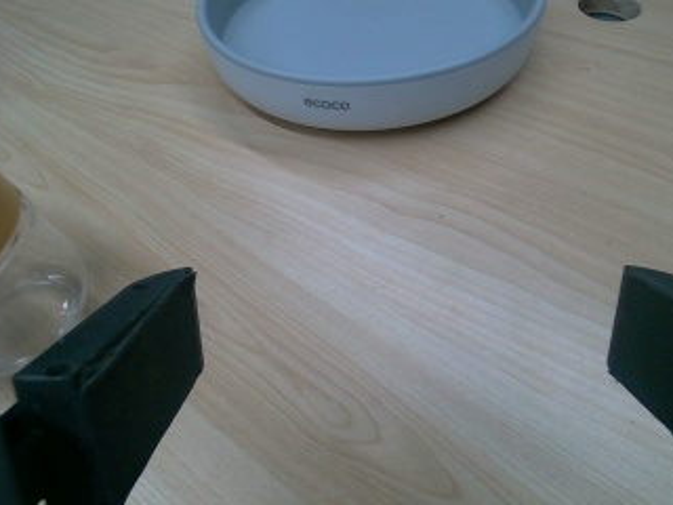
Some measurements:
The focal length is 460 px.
The range from the camera to pixel (108, 423) is 6 cm.
The depth offset of pixel (167, 205) relative to pixel (339, 289) is 5 cm.
Measured in 3D, the distance from pixel (123, 392) to pixel (228, 249) is 19 cm.
The distance between the lens and pixel (329, 32) is 36 cm.
Looking at pixel (610, 417) and pixel (228, 249), the one further back is pixel (228, 249).
The 3D distance between pixel (167, 205) and pixel (339, 289) comes to 12 cm.
From the viewpoint of this photo, pixel (123, 392) is 7 cm away.
